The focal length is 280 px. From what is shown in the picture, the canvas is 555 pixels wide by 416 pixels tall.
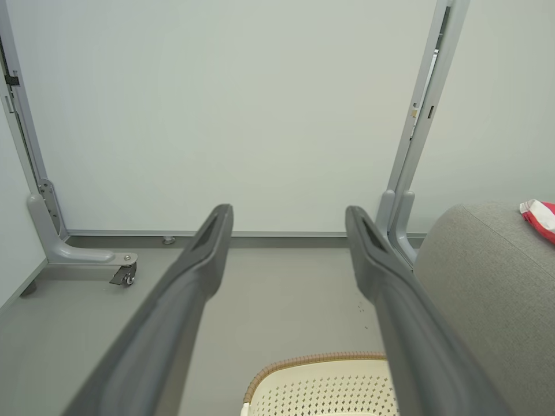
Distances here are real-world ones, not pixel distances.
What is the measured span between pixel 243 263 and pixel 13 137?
2.020 feet

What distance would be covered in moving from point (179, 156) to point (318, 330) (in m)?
0.556

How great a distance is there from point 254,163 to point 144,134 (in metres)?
0.285

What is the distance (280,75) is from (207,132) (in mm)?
227

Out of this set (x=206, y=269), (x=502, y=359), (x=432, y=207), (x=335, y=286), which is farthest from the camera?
(x=432, y=207)

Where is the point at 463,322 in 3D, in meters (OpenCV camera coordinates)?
(0.357, 0.219, 0.534)

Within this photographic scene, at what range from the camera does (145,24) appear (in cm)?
58.4

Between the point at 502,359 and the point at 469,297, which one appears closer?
the point at 502,359

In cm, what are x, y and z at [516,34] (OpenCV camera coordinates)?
(61.7, -44.8, 67.7)

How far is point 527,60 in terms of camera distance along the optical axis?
2.336 ft

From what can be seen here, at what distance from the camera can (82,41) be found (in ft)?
1.910

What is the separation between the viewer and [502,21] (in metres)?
0.659

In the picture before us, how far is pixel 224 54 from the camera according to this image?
0.631 metres

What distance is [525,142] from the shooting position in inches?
32.69

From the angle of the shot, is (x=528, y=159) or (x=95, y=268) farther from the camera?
(x=528, y=159)

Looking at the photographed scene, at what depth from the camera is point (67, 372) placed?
546 millimetres

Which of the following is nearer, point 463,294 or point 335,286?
point 463,294

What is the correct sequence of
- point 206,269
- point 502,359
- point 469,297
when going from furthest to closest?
point 469,297 → point 502,359 → point 206,269

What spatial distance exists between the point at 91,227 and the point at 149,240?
0.171m

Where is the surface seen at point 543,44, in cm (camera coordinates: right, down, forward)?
(70.9, -43.7, 69.4)

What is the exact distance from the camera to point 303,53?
652mm

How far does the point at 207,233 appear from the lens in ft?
0.304

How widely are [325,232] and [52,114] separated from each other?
2.601ft
